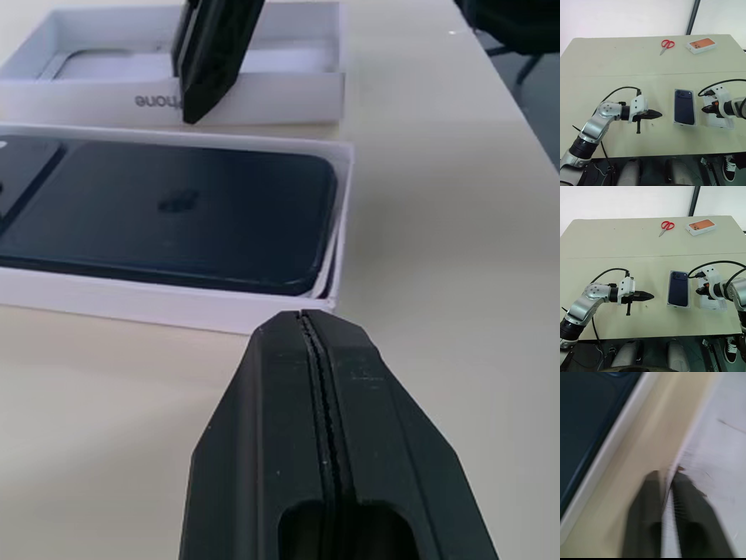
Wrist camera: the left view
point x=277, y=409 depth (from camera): 0.066 meters.
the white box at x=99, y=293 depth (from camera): 0.180 meters.
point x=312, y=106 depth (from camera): 0.265 meters.
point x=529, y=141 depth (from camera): 0.262 meters.
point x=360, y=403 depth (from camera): 0.068 meters.
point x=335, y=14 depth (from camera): 0.312 meters.
